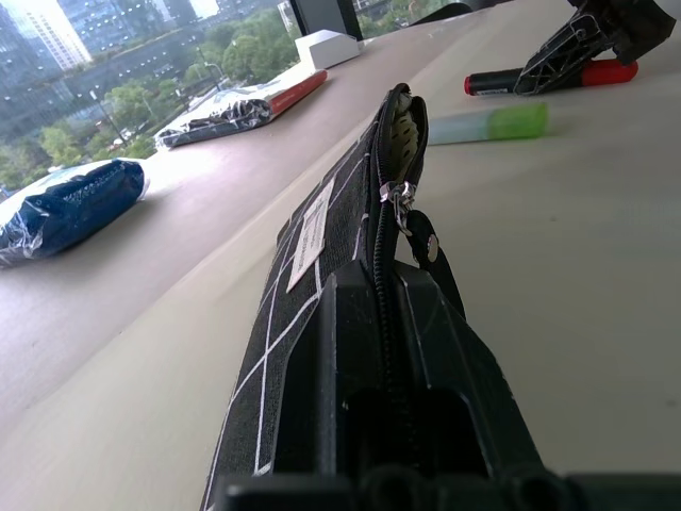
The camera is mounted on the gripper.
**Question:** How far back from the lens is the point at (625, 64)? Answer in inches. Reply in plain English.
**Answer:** The camera is 9.5 in from the point at (625, 64).

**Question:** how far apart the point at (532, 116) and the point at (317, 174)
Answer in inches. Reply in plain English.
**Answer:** It's about 5.6 in.

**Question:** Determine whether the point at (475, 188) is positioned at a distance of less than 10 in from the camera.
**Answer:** yes

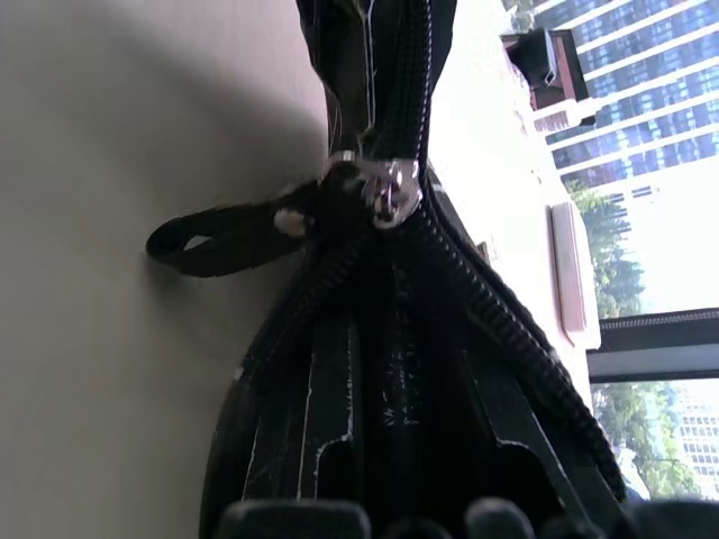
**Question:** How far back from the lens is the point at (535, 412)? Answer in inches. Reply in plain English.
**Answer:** The camera is 2.5 in from the point at (535, 412).

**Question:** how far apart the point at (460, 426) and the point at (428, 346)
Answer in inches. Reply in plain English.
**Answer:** It's about 0.6 in.

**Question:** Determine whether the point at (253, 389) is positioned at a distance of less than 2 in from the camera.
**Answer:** no

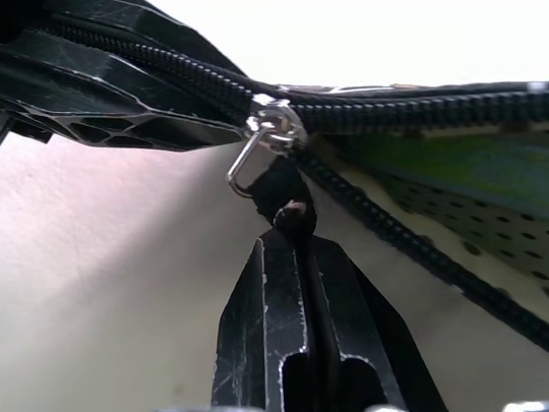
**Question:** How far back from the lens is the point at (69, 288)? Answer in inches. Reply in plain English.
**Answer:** The camera is 5.2 in from the point at (69, 288).

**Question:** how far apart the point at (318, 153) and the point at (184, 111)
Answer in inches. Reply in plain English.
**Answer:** It's about 1.1 in.

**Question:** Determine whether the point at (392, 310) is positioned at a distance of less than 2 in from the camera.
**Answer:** no

